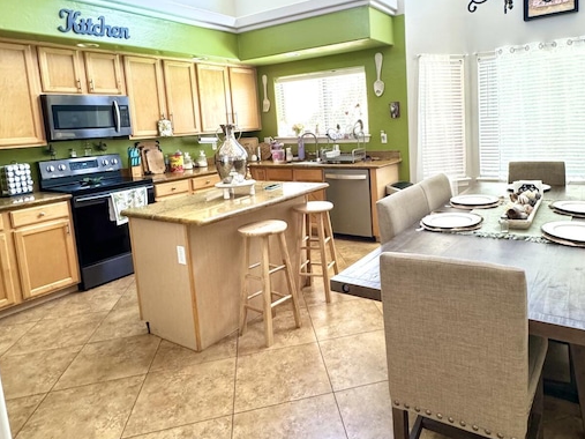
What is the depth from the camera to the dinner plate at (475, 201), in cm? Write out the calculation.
Edges: (449, 201), (500, 201)
True span across the view ≈ 33.2 cm
Span in pixels = 500 - 449 = 51 px
Focal length ≈ 400 px
Depth = focal length × true span / span in pixels = 400 × 33.2 / 51 = 260.4 cm
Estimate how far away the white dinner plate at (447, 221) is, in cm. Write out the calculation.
Edges: (420, 221), (482, 221)
True span across the view ≈ 33.6 cm
Span in pixels = 482 - 420 = 62 px
Depth = focal length × true span / span in pixels = 400 × 33.6 / 62 = 216.8 cm
